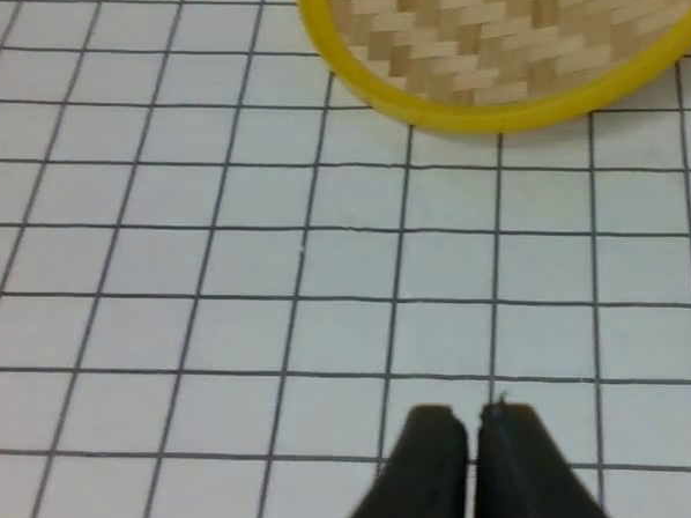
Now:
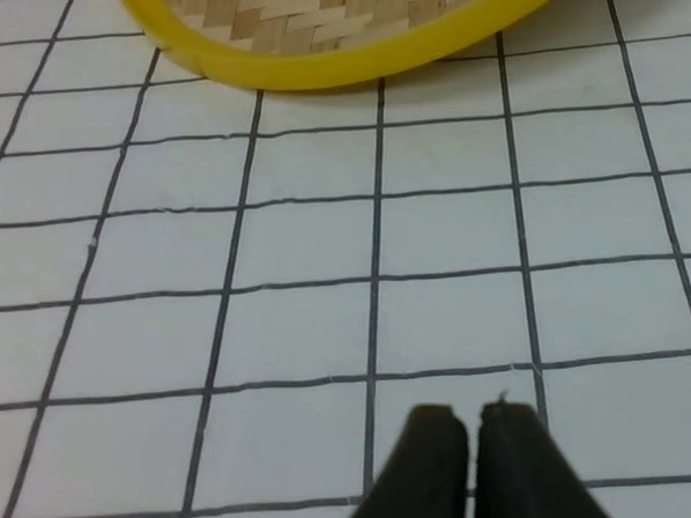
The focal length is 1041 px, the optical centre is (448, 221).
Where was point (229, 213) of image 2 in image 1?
[393, 235]
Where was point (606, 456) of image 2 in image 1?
[634, 449]
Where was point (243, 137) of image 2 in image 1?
[400, 167]
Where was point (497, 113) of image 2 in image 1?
[584, 167]
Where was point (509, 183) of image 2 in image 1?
[588, 231]
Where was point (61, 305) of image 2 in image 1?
[286, 299]
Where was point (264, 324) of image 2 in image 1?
[421, 329]
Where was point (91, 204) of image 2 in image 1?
[297, 216]
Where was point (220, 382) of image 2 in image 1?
[395, 370]
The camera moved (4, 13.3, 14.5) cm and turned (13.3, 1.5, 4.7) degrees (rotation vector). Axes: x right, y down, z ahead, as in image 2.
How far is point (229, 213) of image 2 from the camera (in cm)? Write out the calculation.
Match in image 1: (393, 235)
Lens distortion: small
Corrected for the turn = (393, 235) rotated by (-13.3, -1.5, -4.7) degrees = (375, 488)
Shift in y = 488 - 213 = 275 px
Pixels from centre = 488 - 221 = 267 px
Depth = (focal length * move down - pixels from centre * move ahead) / shift = (1041 * 13.3 - 267 * 14.5) / 275 = (13845.3 - 3871.5) / 275 = 9973.8 / 275 = 36.3 cm
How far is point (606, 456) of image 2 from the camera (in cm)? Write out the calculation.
Match in image 1: (634, 449)
Lens distortion: small
Corrected for the turn = (634, 449) rotated by (-13.3, -1.5, -4.7) degrees = (650, 702)
Shift in y = 702 - 456 = 246 px
Pixels from centre = 702 - 221 = 481 px
Depth = (focal length * move down - pixels from centre * move ahead) / shift = (1041 * 13.3 - 481 * 14.5) / 246 = (13845.3 - 6974.5) / 246 = 6870.8 / 246 = 27.9 cm
